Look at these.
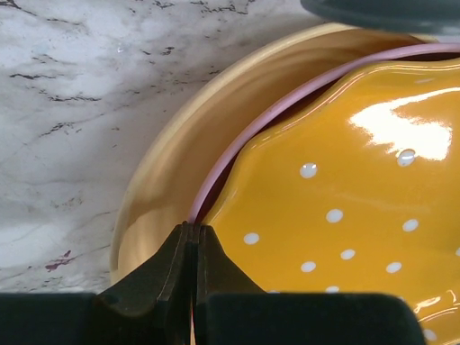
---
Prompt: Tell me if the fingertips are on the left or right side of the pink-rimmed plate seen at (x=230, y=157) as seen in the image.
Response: Left

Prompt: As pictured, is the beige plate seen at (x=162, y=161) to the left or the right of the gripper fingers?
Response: Left

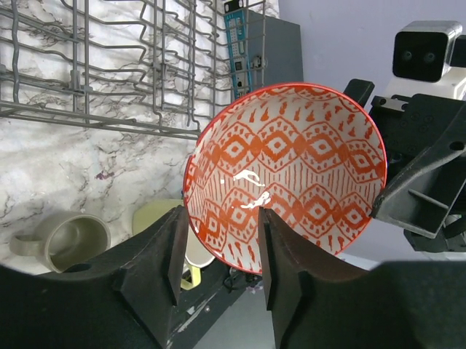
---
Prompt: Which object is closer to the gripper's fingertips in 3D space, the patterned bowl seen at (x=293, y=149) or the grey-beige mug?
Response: The patterned bowl

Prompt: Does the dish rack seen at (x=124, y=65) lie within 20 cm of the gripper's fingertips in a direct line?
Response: No

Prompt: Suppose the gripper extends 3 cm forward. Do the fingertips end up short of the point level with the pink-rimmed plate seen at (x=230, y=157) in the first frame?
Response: No

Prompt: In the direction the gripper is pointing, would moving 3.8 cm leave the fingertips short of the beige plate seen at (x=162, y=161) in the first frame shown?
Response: No

